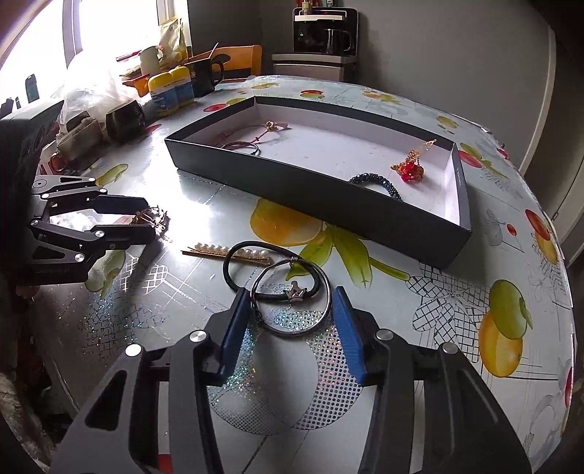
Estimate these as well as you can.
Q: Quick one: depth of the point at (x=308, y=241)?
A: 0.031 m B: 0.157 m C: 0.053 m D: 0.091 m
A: B
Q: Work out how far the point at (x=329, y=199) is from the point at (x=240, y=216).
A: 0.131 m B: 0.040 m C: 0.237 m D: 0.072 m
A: D
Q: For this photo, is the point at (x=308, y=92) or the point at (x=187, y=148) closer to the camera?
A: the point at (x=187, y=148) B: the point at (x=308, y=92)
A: A
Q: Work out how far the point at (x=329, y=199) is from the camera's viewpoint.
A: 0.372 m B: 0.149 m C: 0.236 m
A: B
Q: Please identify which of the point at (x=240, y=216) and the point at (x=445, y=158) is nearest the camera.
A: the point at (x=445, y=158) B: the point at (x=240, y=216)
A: B
